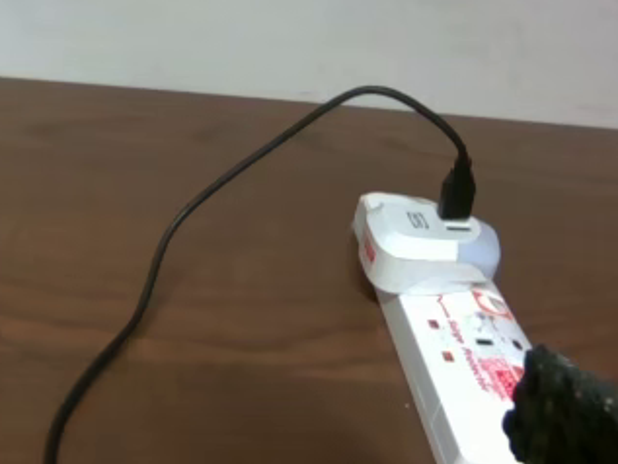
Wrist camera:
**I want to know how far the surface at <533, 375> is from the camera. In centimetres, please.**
The camera is 9.8 cm from the surface at <533, 375>.

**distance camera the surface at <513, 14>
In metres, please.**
About 0.606 m.

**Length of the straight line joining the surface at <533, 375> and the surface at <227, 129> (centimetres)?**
About 46.8 cm, straight-line.

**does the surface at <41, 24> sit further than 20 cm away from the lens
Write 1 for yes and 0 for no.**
1

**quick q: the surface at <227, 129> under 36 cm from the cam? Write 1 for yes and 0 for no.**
0

